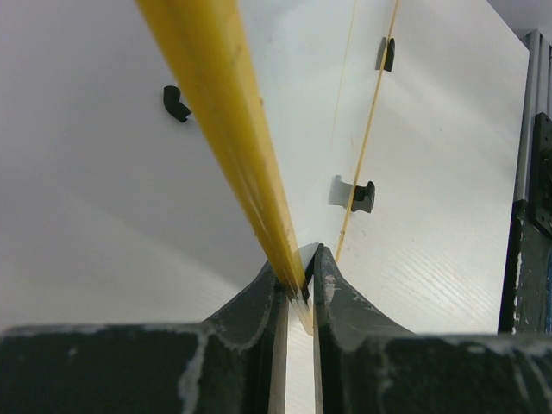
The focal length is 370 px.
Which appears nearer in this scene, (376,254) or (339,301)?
(339,301)

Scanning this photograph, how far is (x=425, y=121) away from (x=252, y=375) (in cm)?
39.1

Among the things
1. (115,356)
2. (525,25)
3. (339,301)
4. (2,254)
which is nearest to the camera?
(115,356)

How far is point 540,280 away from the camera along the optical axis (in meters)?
0.408

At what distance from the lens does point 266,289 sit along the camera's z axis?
10.0 centimetres

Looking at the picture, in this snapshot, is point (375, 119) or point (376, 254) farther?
point (375, 119)

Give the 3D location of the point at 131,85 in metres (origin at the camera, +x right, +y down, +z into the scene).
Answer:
(-0.092, -0.078, 0.247)

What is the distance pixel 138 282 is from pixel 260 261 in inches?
3.03

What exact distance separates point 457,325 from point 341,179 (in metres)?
0.174

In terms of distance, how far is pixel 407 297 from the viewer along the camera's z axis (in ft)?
1.008

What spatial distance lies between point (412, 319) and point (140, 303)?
214mm

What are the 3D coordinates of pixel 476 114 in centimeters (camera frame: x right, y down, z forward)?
(24.8, -11.5, 44.0)

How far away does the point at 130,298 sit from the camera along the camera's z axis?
0.696 ft

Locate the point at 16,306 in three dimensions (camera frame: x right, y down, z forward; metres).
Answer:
(-0.125, 0.048, 0.189)

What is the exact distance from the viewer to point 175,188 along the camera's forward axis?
241 millimetres

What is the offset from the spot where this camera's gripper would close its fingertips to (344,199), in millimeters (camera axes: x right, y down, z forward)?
(47, -25, 153)

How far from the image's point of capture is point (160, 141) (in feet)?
0.805

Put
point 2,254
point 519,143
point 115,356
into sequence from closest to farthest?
point 115,356 → point 2,254 → point 519,143

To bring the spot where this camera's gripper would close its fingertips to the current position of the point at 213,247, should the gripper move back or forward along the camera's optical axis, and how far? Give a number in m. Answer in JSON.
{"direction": "forward", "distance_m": 0.093}

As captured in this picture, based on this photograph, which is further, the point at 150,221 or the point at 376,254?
the point at 376,254

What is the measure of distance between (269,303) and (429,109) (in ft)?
1.216

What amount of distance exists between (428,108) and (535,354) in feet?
1.337

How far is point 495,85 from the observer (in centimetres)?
48.6

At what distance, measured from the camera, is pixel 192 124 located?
259 mm

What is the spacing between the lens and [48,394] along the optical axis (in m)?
0.033

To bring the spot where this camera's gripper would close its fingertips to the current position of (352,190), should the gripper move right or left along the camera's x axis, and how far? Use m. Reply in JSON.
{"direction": "right", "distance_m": 0.055}

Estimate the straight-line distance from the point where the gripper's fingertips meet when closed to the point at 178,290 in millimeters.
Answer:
106
